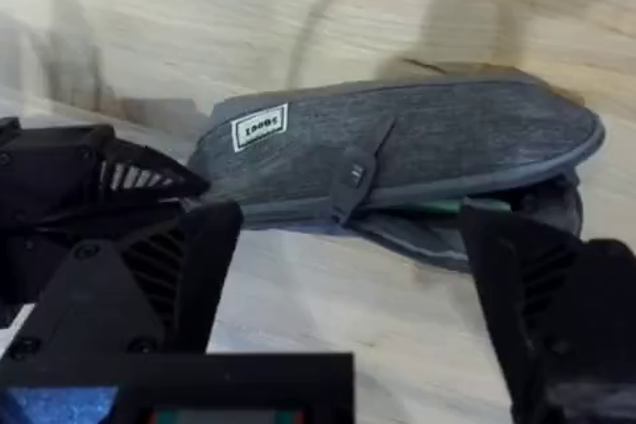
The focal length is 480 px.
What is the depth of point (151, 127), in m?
0.335
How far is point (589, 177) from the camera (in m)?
0.310
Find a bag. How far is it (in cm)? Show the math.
Location: (359, 159)
Edges: (210, 187), (575, 167)
Apparent size = √((575 - 210)² + (187 - 167)²) = 366 px
True size ≈ 19.1 cm
Depth = focal length × true size / apparent size = 480 × 19.1 / 366 = 25.0 cm
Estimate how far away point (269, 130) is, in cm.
27.2
